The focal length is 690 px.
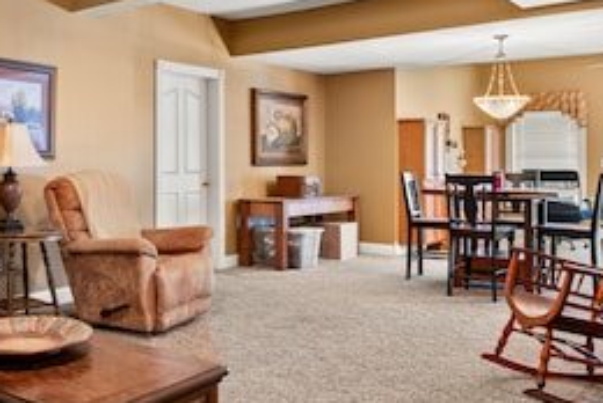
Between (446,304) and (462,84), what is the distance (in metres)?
5.15

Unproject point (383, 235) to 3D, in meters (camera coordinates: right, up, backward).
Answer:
(0.90, -0.39, -8.74)

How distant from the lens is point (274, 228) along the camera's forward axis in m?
7.27

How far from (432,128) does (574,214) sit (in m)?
1.90

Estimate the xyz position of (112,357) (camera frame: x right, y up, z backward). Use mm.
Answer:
(-647, -537, -2299)

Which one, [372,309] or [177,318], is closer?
[177,318]

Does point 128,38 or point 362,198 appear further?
point 362,198

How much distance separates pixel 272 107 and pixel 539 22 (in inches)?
108

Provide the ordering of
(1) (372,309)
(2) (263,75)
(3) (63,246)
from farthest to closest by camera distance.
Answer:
(2) (263,75)
(1) (372,309)
(3) (63,246)

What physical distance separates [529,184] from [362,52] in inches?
127

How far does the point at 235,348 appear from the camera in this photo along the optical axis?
4149 millimetres

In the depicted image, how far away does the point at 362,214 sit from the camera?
28.9 ft

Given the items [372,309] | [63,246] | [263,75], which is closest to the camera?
[63,246]

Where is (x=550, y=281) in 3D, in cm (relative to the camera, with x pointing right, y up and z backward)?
(194, -64, -631)

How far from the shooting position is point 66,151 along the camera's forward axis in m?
5.11

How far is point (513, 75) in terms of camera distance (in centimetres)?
1028

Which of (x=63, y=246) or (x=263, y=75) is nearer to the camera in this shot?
(x=63, y=246)

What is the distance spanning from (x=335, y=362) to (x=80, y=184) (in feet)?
6.46

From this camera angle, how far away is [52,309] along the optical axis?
4627mm

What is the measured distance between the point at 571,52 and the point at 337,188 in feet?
9.68

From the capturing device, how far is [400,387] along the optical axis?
361 cm

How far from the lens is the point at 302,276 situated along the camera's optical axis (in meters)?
6.82

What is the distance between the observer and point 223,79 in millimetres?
7004
